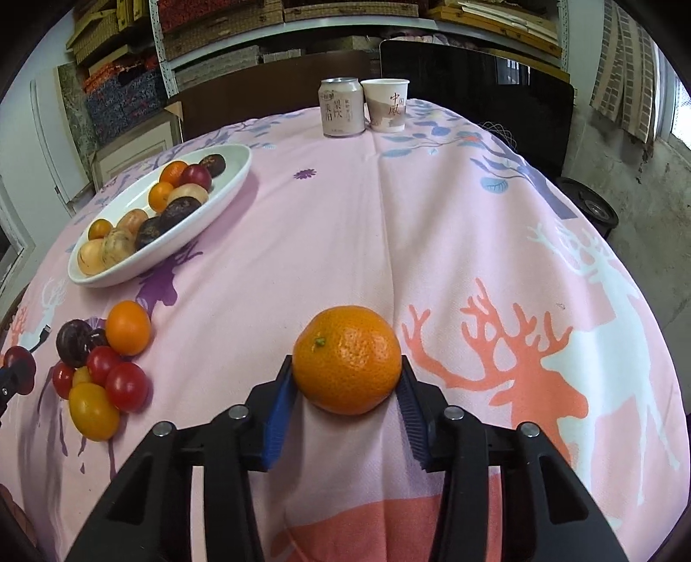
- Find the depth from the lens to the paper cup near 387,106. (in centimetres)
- I'd say 31.0 cm.
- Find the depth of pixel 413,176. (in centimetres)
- I'd say 24.4 cm.
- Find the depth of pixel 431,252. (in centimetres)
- I'd say 15.8 cm.
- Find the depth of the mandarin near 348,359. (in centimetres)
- I'd say 9.8 cm.
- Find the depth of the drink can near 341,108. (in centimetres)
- I'd say 30.4 cm.
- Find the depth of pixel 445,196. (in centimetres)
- I'd say 20.3 cm.
